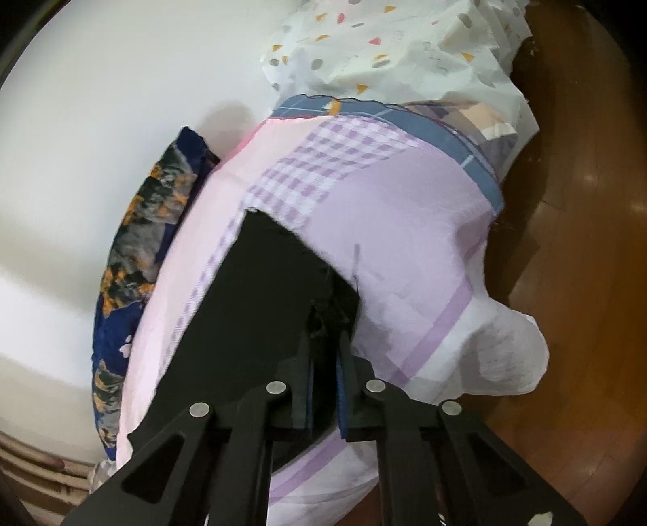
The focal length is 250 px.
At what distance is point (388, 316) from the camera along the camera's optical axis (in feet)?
0.395

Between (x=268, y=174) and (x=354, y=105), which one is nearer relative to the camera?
(x=268, y=174)

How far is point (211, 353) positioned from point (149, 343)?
30.5 centimetres

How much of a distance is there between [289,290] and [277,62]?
0.620 m

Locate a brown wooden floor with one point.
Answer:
(574,251)

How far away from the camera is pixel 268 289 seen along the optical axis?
185 millimetres

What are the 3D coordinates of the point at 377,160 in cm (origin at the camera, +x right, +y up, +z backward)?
(5.0, 10.2, -20.3)

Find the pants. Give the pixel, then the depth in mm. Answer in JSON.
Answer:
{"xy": [251, 308], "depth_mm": 191}

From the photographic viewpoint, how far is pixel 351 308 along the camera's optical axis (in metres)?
0.131

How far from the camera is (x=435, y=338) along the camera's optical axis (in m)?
0.103

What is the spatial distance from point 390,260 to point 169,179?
0.478 metres

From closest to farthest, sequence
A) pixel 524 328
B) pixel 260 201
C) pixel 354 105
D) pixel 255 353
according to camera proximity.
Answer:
pixel 524 328
pixel 255 353
pixel 260 201
pixel 354 105

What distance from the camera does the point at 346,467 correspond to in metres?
0.104

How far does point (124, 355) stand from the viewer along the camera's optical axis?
46.6 cm

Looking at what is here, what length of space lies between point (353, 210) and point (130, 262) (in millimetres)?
495

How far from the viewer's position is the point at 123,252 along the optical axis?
1.326ft

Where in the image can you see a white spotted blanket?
[396,45]

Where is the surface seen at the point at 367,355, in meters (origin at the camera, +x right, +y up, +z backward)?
(0.023, -0.041, -0.120)

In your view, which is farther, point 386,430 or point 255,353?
point 255,353

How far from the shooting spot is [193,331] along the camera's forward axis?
0.245m
